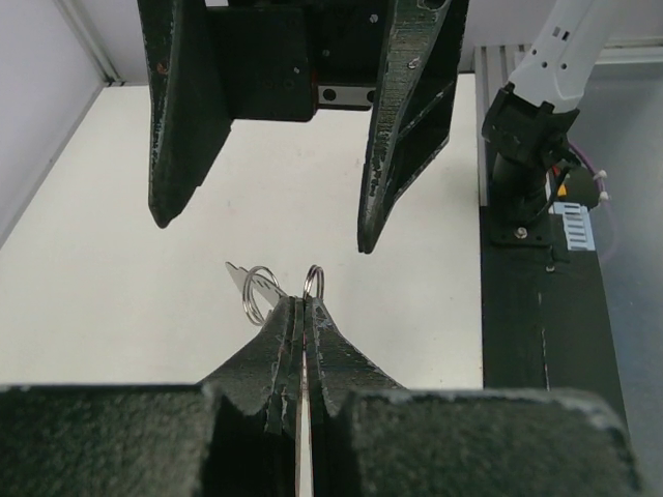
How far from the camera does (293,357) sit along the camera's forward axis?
9.5cm

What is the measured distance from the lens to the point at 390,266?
1.834ft

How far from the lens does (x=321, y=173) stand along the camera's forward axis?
66.0 centimetres

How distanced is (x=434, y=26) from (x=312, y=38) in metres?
0.069

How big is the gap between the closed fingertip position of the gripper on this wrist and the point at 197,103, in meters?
0.092

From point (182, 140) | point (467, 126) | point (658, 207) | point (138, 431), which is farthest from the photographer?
point (467, 126)

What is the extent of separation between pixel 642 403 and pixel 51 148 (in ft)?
2.969

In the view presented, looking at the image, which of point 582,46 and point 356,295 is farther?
point 356,295

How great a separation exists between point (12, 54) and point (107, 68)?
7.43 inches

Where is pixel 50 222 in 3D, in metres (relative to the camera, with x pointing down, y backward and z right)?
(-0.042, -0.683, -0.443)

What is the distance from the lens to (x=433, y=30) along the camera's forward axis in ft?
0.467

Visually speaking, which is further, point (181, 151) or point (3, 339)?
point (3, 339)

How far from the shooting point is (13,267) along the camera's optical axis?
0.641 metres

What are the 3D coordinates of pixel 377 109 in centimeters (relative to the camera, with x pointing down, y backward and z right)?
(-4.4, -14.4, 1.4)

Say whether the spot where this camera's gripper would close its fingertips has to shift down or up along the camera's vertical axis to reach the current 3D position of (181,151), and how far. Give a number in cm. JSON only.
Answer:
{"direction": "up", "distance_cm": 5.6}

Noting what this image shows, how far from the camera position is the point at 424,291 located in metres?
0.535

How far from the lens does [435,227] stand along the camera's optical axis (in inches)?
22.89

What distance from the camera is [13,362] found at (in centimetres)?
55.2

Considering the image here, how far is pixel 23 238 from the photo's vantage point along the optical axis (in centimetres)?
67.0

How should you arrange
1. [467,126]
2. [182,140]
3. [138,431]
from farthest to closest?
1. [467,126]
2. [182,140]
3. [138,431]

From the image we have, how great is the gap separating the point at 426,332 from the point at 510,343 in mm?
88

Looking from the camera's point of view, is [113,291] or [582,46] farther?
[113,291]

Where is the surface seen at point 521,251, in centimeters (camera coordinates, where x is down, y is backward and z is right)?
(0.3, -54.5, 22.6)

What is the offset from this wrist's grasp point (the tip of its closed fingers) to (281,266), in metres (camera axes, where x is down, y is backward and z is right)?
(0.004, -0.431, -0.057)

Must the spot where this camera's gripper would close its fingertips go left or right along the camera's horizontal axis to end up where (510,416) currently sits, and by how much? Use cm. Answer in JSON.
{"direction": "right", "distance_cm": 2.2}

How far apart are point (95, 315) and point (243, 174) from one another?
0.943ft

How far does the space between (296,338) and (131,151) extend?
74.7 cm
